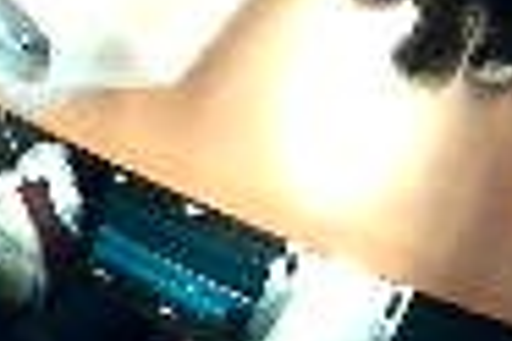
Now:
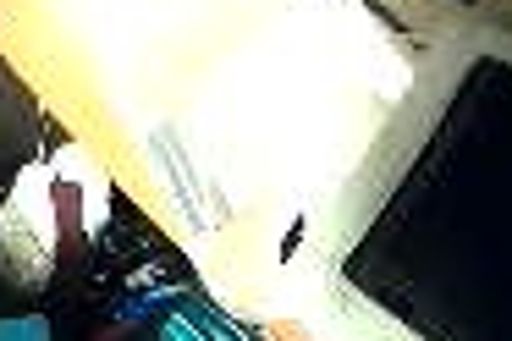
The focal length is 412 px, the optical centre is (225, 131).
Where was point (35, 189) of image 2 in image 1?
[7, 199]
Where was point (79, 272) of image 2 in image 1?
[68, 268]
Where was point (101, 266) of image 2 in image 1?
[79, 249]
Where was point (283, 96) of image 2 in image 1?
out of view
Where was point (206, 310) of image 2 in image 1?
[128, 210]
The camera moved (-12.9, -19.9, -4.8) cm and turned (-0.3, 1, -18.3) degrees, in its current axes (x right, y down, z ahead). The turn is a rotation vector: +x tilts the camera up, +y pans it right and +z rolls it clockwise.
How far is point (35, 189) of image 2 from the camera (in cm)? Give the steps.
Match in image 1: (7, 199)
Lens distortion: too large to triangulate
Estimated depth ~ 119.4 cm
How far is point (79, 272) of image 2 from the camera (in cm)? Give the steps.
Match in image 1: (68, 268)
Lens distortion: too large to triangulate
Estimated depth ~ 114.5 cm
